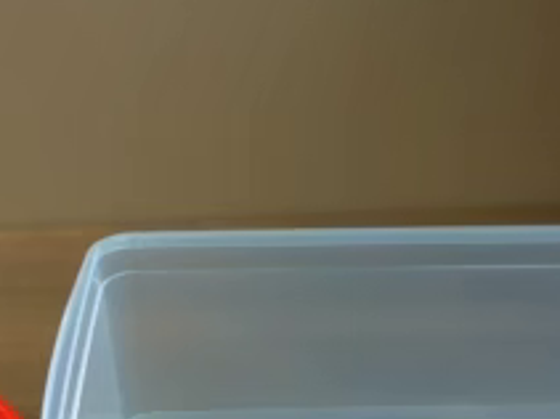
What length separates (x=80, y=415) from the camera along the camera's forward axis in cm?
25.6

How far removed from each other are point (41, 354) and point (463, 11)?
1.140ft

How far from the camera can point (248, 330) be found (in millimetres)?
381

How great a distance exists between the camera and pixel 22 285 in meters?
0.52

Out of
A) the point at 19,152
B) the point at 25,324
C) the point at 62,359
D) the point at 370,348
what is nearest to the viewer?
the point at 62,359

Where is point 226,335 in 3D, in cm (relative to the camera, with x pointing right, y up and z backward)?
(-2.4, -5.6, -38.0)

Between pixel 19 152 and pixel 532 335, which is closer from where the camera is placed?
pixel 532 335

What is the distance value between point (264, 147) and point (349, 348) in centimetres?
24.1

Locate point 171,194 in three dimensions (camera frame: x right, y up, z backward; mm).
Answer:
(-78, 10, -607)

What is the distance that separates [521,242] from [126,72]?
29.2 cm

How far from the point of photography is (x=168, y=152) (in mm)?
593

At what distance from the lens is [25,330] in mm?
471

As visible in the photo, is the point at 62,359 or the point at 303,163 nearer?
the point at 62,359

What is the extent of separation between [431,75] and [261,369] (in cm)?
28.8

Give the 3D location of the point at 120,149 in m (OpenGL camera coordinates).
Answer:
(-0.110, 0.041, -0.587)

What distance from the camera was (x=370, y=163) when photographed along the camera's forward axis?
62.5 centimetres

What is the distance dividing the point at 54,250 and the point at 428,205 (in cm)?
26.9

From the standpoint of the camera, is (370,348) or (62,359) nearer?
(62,359)

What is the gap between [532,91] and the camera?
624 mm

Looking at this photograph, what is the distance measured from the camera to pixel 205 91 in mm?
581

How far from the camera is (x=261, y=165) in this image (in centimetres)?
61.1

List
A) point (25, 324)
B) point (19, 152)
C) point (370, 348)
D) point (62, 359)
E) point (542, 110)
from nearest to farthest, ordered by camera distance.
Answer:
point (62, 359) → point (370, 348) → point (25, 324) → point (19, 152) → point (542, 110)

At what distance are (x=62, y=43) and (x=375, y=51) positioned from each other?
0.20m
